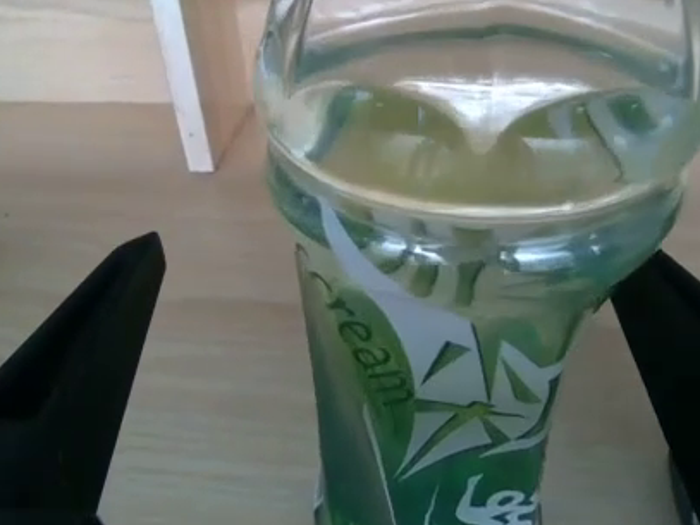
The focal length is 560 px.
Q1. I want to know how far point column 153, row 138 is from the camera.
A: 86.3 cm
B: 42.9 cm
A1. B: 42.9 cm

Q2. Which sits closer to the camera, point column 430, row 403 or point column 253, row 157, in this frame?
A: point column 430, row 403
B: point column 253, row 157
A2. A: point column 430, row 403

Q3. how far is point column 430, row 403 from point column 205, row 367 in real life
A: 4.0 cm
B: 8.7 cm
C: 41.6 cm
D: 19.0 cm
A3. D: 19.0 cm

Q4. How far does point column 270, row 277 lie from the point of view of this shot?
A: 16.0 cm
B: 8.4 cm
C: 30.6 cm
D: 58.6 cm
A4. C: 30.6 cm

